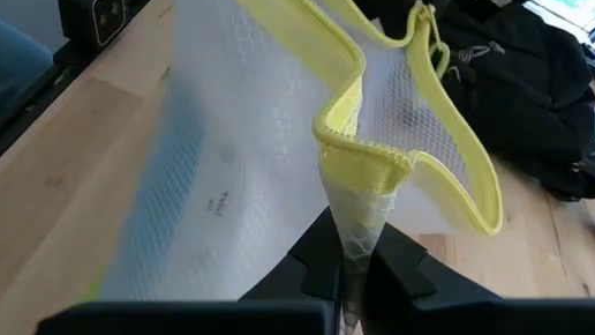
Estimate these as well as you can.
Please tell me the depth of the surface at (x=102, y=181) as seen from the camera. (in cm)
Around 26.3 cm
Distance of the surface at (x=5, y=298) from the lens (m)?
Around 0.212 m
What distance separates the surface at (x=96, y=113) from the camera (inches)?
Around 11.4 in
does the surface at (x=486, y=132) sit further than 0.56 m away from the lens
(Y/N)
N
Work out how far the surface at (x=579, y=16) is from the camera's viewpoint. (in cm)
Around 293.6 cm
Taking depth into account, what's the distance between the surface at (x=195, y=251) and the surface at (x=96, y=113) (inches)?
Around 5.6 in
